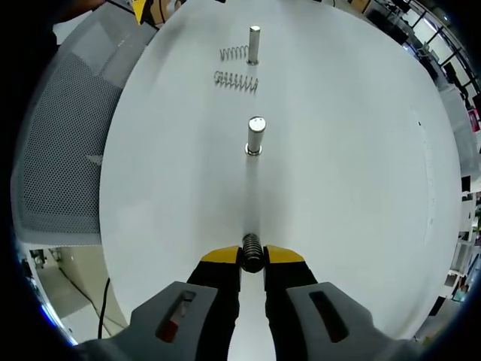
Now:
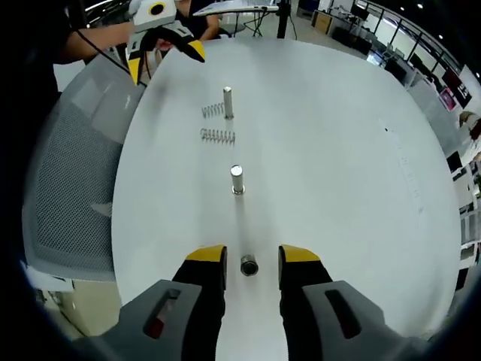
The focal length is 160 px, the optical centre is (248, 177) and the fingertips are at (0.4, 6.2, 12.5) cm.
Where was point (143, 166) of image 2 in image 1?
[142, 112]
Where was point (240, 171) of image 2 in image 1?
[263, 126]
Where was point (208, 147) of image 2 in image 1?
[223, 93]
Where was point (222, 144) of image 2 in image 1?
[240, 91]
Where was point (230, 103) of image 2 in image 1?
[256, 46]
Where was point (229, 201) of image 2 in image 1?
[240, 161]
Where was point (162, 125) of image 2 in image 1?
[171, 68]
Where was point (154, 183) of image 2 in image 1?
[151, 132]
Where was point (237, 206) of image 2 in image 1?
[249, 170]
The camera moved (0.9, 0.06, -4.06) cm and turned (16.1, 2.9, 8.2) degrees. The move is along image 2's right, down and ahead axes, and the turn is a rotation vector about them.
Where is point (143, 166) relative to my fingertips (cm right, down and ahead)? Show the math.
In image 1: (142, 112)
Lens distortion: too large to triangulate
Depth ≈ 21.4 cm
Right of the camera ≈ -16.5 cm
Down from the camera ≈ -1.7 cm
From the fingertips = (right, down, depth) - fingertips = (-16.5, -1.7, 21.4) - (0.4, 6.2, 12.5) = (-16.9, -7.9, 8.9) cm
Between the fingers? no
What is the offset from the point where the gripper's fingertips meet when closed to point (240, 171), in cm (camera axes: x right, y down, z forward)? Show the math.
In image 1: (263, 126)
Lens distortion: small
Without the rotation = (263, 126) rotated by (-16.1, -2.9, -8.2) degrees = (250, 172)
Parallax in x = 250 - 240 = 10 px
Pixels from centre = 250 - 248 = 2 px
Depth = (focal length * move right - pixels from centre * move ahead) / parallax = (160 * 0.9 - 2 * (-4.06)) / 10 = (144 - (-8.12)) / 10 = 152.12 / 10 = 15.2 cm
Right of the camera = (x - centre x) * depth / focal length = (240 - 248) * 15.2 / 160 = -0.8 cm
Down from the camera = (y - centre y) * depth / focal length = (171 - 177) * 15.2 / 160 = -0.6 cm
From the fingertips = (right, down, depth) - fingertips = (-0.8, -0.6, 15.2) - (0.4, 6.2, 12.5) = (-1.2, -6.8, 2.7) cm
Between the fingers? no
